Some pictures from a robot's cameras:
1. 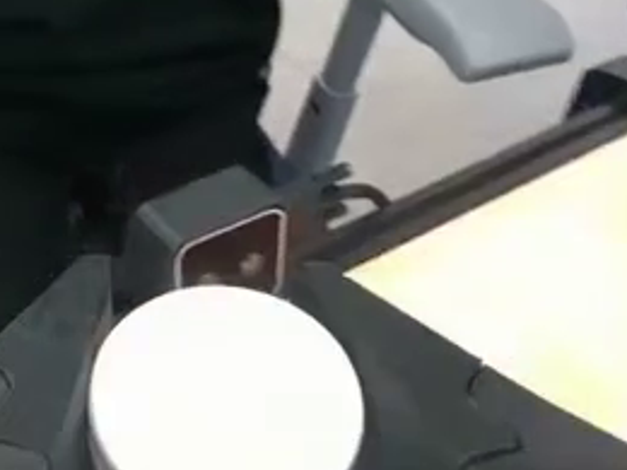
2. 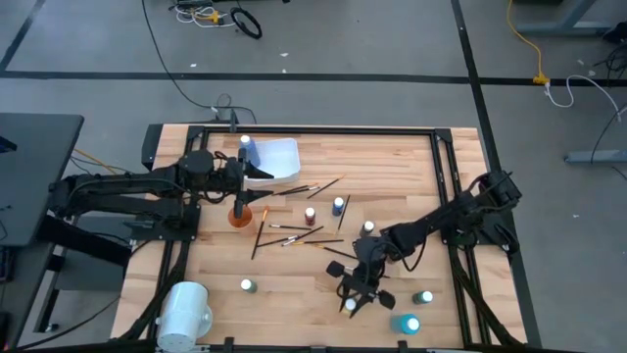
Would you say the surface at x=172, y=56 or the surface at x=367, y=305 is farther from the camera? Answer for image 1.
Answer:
The surface at x=172, y=56.
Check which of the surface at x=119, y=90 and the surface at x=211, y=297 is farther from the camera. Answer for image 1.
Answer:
The surface at x=119, y=90.
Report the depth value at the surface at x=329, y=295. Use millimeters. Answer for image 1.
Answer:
95 millimeters.
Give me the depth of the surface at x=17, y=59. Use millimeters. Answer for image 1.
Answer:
470 millimeters.
